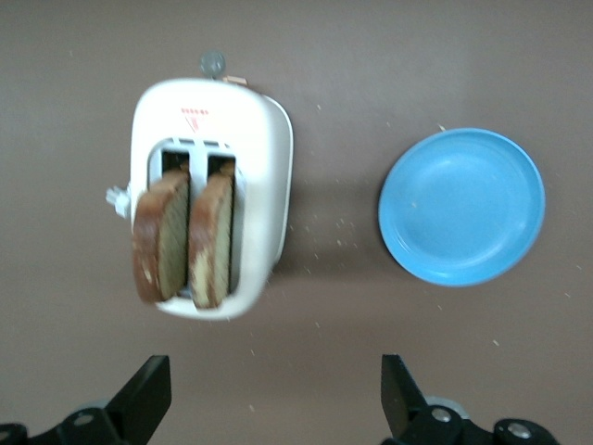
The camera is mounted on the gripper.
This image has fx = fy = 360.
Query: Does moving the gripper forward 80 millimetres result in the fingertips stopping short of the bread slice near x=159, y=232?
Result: Yes.
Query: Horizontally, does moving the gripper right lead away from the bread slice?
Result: Yes.
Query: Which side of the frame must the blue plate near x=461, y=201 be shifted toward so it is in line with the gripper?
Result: Left.
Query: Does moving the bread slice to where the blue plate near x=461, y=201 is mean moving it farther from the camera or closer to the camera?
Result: Farther.
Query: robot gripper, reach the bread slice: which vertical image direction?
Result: Up.
